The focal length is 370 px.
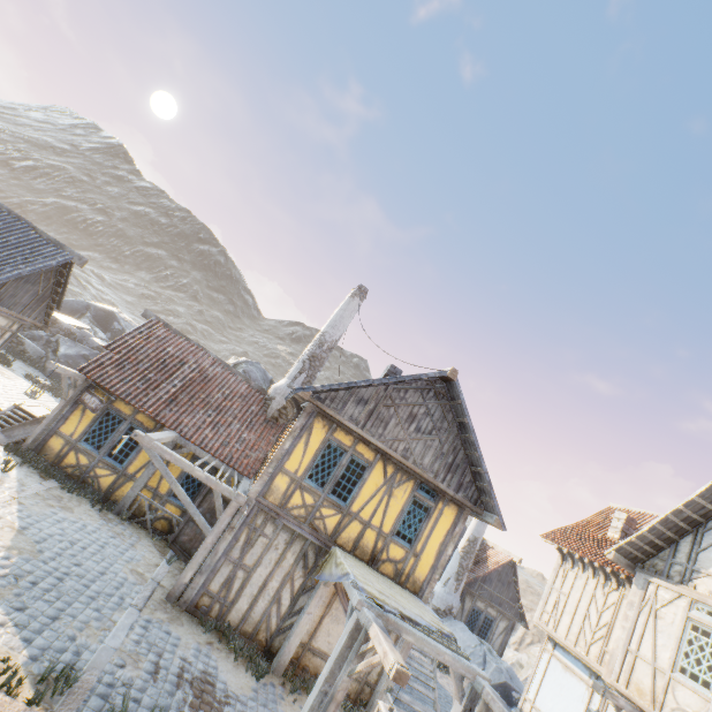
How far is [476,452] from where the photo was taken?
420 inches

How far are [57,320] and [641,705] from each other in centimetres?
3207

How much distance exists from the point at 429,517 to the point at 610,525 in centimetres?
968

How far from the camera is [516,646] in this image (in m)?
46.7

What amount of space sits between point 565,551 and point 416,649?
7.15 m

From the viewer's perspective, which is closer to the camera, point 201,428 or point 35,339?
point 201,428

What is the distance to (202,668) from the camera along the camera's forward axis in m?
7.70

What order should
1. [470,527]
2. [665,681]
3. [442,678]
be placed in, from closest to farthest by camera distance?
[665,681]
[442,678]
[470,527]

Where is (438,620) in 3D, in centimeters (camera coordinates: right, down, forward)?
(203, 653, 916)

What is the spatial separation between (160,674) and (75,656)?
1571 millimetres

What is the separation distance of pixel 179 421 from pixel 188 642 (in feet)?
20.8

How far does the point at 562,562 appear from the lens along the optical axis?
14.9 meters

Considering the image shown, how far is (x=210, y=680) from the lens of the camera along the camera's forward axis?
7.54 meters

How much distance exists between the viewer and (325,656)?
9669mm

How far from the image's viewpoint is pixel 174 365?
13.9 metres

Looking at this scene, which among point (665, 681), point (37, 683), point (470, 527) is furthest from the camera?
point (470, 527)

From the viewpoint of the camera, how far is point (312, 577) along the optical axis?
954 cm

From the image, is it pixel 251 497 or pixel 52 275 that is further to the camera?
pixel 52 275

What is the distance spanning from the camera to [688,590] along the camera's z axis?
382 inches

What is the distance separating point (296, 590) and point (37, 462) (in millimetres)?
8628

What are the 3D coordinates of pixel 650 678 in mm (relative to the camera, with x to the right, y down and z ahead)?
(7265, 7964, 9213)

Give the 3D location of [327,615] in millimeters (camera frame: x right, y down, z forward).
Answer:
(-752, 6914, 9862)

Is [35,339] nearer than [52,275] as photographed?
No
